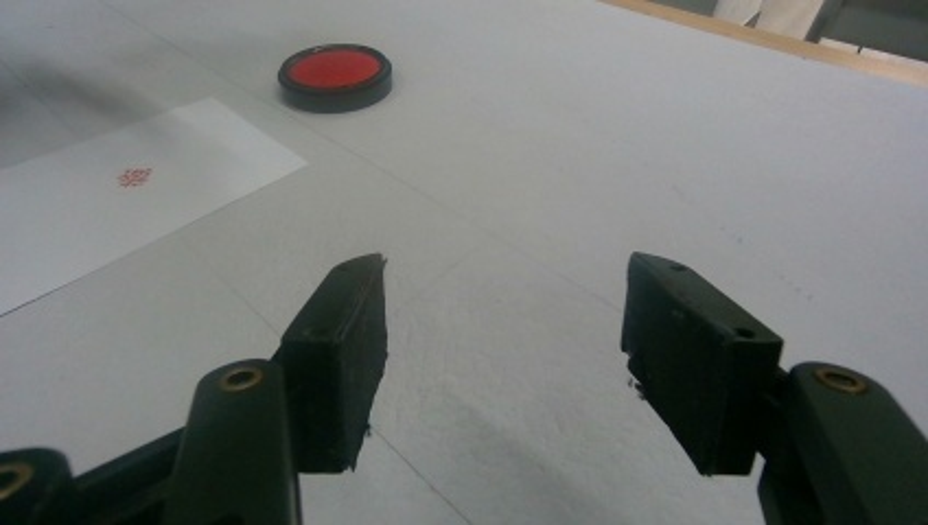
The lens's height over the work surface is 0.140 metres.
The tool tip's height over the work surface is 0.055 metres.
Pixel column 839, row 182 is 0.000 metres above the work surface.
